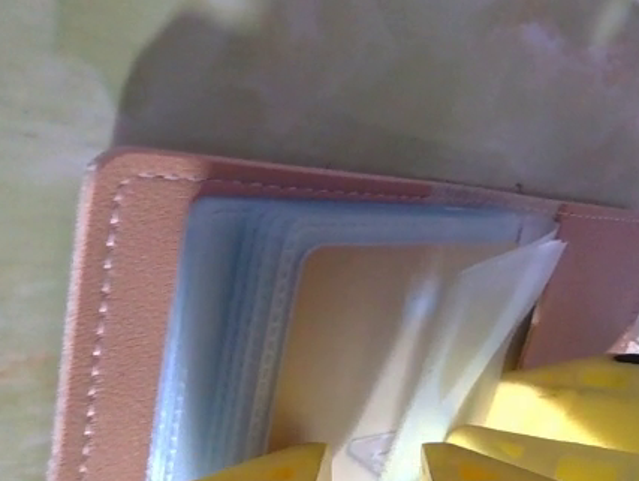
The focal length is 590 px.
depth from camera for pixel (x=104, y=80)
Use cm. Return JSON.
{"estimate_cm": 7.3}
quick q: pixel (x=394, y=30) farther from cam than pixel (x=570, y=237)? Return JSON.
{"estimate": false}
I want to know how far pixel (x=286, y=213) is from the camera. Use cm. Return JSON.
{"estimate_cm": 8.0}
